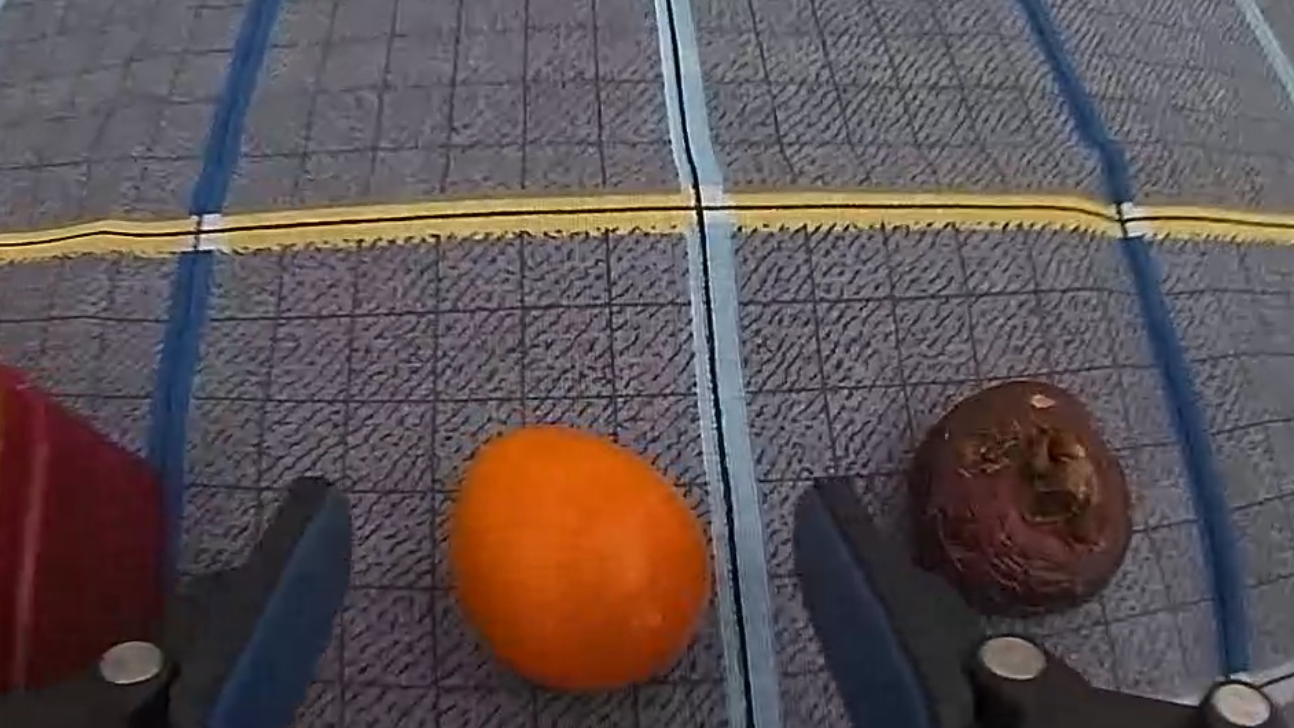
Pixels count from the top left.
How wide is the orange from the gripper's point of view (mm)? 40mm.
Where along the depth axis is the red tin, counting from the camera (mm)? 104mm.
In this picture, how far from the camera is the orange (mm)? 107mm.
